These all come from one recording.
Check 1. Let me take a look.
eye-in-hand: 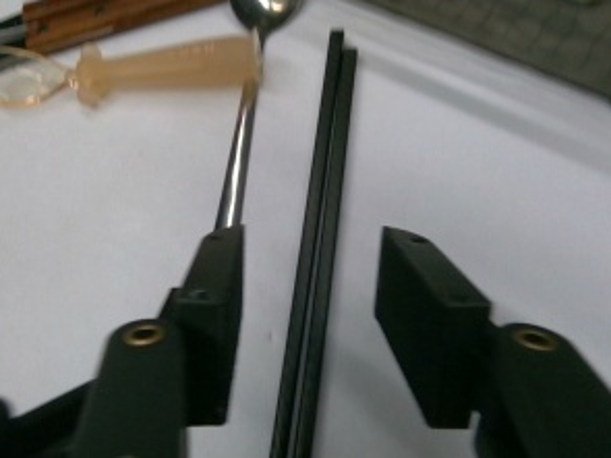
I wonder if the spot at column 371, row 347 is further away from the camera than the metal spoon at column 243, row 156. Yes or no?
no

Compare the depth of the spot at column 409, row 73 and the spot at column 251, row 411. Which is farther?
the spot at column 409, row 73

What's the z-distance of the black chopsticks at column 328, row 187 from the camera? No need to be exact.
16 cm

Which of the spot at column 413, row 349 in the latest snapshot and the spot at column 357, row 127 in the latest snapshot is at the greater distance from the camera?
the spot at column 357, row 127 in the latest snapshot

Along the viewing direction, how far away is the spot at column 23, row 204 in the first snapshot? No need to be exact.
16 cm

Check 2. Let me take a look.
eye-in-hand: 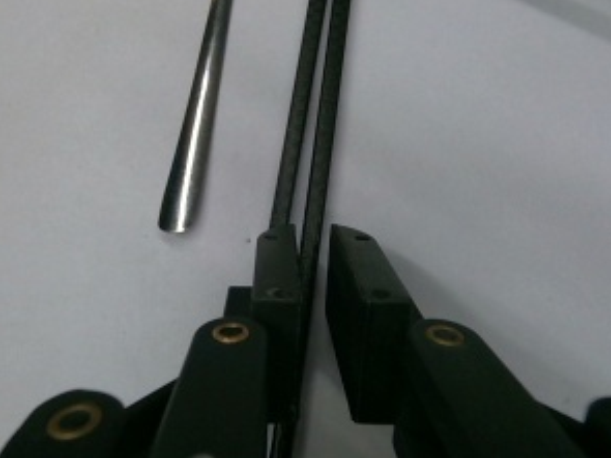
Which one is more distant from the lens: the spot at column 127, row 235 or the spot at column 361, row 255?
the spot at column 127, row 235

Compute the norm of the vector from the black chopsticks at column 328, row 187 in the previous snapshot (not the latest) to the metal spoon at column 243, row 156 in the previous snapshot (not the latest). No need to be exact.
4 cm

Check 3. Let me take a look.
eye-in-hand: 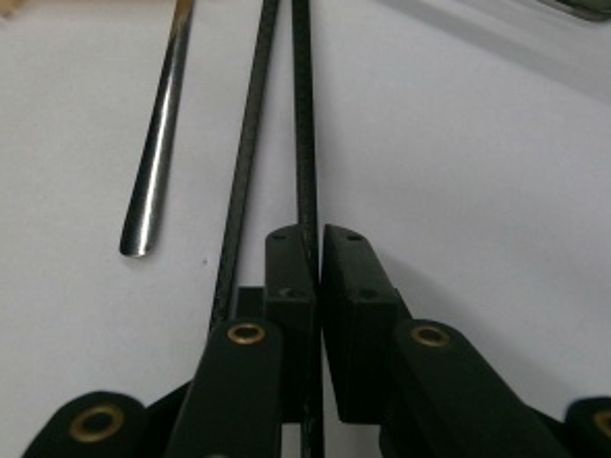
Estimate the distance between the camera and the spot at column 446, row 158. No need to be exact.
14 cm

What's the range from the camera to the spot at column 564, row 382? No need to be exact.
12 cm

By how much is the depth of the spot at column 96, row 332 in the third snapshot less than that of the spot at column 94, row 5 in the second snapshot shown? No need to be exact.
3 cm

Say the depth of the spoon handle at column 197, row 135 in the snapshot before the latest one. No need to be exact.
13 cm

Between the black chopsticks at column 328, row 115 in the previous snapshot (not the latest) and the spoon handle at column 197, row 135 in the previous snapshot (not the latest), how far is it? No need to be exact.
4 cm

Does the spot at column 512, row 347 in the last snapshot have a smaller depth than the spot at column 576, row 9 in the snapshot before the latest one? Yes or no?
yes

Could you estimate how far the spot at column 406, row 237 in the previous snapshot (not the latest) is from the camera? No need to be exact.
12 cm

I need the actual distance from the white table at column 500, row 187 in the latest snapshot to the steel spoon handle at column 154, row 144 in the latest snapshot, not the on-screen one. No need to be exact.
10 cm

